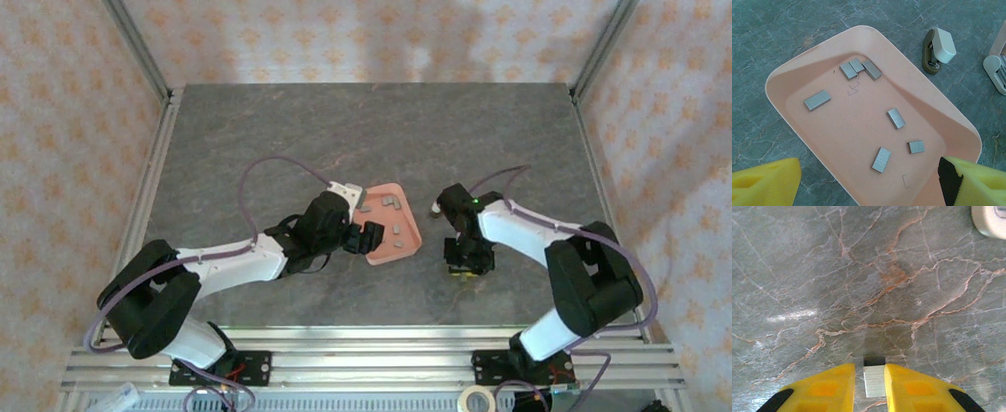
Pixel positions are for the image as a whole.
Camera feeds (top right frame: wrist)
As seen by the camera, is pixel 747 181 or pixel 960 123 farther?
pixel 960 123

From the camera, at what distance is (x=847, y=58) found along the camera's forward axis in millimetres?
209

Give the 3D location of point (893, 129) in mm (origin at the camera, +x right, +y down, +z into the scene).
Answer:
(30, 30, 192)

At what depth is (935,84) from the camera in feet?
0.776

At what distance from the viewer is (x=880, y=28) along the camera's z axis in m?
0.250

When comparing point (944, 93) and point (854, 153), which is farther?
point (944, 93)

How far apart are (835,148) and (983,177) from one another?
0.423ft

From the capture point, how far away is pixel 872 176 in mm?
168

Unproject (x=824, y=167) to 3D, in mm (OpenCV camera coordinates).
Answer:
(-41, 62, 161)

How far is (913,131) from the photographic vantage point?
19.7cm

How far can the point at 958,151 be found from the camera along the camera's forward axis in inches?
7.25

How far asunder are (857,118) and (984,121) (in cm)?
18.4

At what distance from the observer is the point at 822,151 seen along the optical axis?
165 millimetres

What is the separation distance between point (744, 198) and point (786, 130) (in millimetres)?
115

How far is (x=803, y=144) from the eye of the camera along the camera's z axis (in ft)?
0.538

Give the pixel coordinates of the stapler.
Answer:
(995, 71)

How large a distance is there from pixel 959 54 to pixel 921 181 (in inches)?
8.28

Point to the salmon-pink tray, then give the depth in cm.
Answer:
[796,71], 15.7 cm
